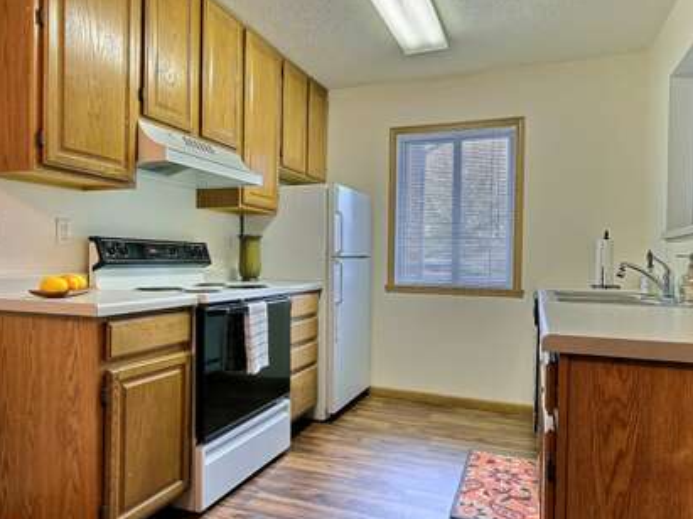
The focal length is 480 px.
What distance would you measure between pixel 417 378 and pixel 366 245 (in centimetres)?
107

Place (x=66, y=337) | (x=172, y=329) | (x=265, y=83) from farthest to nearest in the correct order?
(x=265, y=83), (x=172, y=329), (x=66, y=337)

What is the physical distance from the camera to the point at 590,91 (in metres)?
3.19

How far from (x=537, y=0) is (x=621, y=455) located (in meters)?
2.40

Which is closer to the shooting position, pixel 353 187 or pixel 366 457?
pixel 366 457

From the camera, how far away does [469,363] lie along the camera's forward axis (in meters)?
3.45

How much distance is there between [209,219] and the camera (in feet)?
10.1

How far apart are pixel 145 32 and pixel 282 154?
49.0 inches

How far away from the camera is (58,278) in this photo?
178 centimetres

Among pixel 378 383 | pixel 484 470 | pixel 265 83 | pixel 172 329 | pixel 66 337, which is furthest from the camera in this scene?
pixel 378 383

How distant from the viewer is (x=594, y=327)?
3.26 feet

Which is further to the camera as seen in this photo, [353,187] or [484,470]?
[353,187]

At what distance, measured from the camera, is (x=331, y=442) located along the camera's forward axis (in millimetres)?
2787

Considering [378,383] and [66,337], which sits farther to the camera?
[378,383]

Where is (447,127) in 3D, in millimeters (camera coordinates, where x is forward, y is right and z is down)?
(3519, 743, -968)

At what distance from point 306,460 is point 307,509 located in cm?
50

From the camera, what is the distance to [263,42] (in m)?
3.06

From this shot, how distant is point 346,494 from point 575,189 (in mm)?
2418

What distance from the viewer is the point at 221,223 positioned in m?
3.18

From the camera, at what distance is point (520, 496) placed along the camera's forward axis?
84.9 inches

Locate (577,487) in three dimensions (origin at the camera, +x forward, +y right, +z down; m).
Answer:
(0.85, 0.42, 0.41)

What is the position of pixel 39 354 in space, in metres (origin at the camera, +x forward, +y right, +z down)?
(1.63, -1.03, 0.32)

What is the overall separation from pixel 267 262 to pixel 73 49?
1.72m
